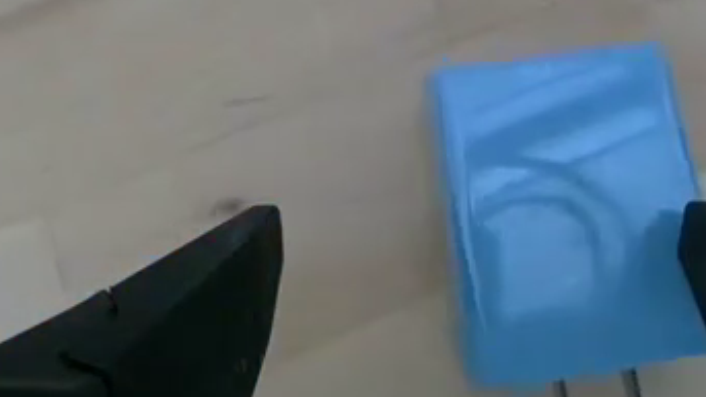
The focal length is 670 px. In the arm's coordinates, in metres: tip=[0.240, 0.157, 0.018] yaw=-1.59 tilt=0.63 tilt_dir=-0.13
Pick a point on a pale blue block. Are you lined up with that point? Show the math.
Pale blue block: at (573, 210)
Where the gripper would land if it went straight down: (477, 228)
Error right in the picture ~ 0.016 m
Error up in the picture ~ 0.002 m
Picture right, in the arm's axes = (cos(yaw), sin(yaw)) = (cos(-1.59), sin(-1.59)) = (-0.019, -1.000)
Picture up, in the arm's axes = (-sin(yaw), cos(yaw)) = (1.000, -0.019)
Move = error right * picture right + error up * picture up = 0.016 * (-0.019, -1.000) + 0.002 * (1.000, -0.019) = (0.002, -0.016) m
New position = tip + move = (0.240, 0.157) + (0.002, -0.016) = (0.242, 0.141) m
Distance to move = sqrt(0.002**2 + (-0.016)**2) = 0.016 m
Lined up (within 0.02 m)? 0.016 < 0.02, so yes
